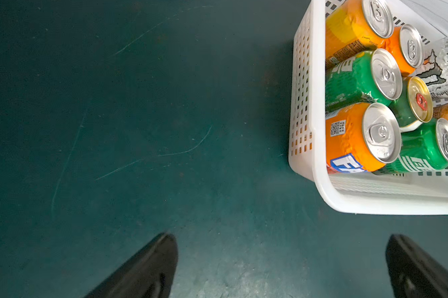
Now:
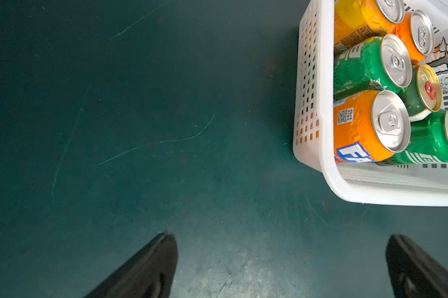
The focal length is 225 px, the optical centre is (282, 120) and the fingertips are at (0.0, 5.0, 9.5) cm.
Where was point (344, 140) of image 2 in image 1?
[337, 151]
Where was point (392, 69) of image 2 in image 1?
[383, 82]
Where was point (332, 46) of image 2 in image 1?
[323, 61]
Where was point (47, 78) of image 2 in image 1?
[49, 96]
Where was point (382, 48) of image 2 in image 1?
[372, 62]
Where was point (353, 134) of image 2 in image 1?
[345, 145]
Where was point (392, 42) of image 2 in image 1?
[382, 56]
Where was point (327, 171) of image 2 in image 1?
[320, 182]
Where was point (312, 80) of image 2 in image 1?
[305, 93]
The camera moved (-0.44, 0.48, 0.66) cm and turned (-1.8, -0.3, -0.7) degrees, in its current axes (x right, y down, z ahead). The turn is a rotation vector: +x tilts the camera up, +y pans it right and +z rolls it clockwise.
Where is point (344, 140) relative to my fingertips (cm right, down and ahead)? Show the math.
Same point in image 1: (337, 151)
Lens distortion: small
With the camera's turn undone = (337, 151) rotated by (1.8, 0.3, 0.7) degrees = (338, 145)
Parallax in x = 338 - 344 = -6 px, too small to triangulate
Depth ≈ 20.8 cm
Right of the camera ≈ 5.8 cm
Down from the camera ≈ 1.7 cm
From the fingertips = (right, down, depth) - fingertips = (5.8, 1.7, 20.8) - (0.0, 5.0, 9.5) = (5.8, -3.3, 11.3) cm
Would closing now pinch that exact spot? no
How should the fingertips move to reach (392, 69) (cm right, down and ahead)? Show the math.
Same point in image 1: (383, 82)
Lens distortion: small
With the camera's turn undone = (383, 82) rotated by (1.8, 0.3, 0.7) degrees = (386, 76)
Parallax in y = 76 - 69 = 7 px, too small to triangulate
Depth ≈ 22.2 cm
Right of the camera ≈ 10.9 cm
Down from the camera ≈ -4.8 cm
From the fingertips = (right, down, depth) - fingertips = (10.9, -4.8, 22.2) - (0.0, 5.0, 9.5) = (10.9, -9.8, 12.7) cm
Would closing now pinch that exact spot? no
